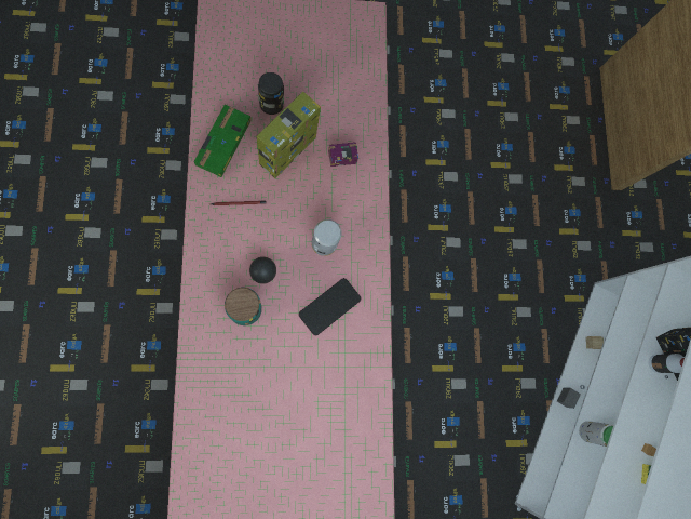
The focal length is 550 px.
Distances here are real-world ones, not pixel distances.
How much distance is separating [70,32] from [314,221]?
143.8 centimetres

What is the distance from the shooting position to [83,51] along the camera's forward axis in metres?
2.135

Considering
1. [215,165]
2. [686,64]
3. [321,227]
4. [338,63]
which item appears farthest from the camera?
[686,64]

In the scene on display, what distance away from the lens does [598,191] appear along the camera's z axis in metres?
2.268

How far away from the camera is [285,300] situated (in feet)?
4.557

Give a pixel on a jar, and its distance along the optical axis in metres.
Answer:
[271,93], 1.369 metres

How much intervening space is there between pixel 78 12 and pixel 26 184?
2.351ft

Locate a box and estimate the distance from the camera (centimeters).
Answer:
(342, 154), 143.5 centimeters

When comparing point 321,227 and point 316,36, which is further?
point 316,36

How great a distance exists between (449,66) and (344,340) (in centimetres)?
142.6

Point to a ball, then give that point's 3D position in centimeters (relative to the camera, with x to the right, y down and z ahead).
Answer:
(262, 270), at (-19.8, 2.7, 133.0)

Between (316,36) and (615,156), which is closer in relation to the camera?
(316,36)

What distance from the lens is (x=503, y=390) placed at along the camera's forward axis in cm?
206.4

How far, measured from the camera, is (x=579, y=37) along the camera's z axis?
94.58 inches

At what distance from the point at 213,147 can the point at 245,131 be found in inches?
4.04

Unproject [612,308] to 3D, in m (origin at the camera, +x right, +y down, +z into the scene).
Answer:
(1.045, 0.192, 2.167)

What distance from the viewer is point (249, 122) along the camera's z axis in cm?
146.6

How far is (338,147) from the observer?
143.7 centimetres

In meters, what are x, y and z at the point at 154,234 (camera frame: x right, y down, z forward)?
(-0.698, -0.093, 2.030)

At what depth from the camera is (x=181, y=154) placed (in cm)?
210.0
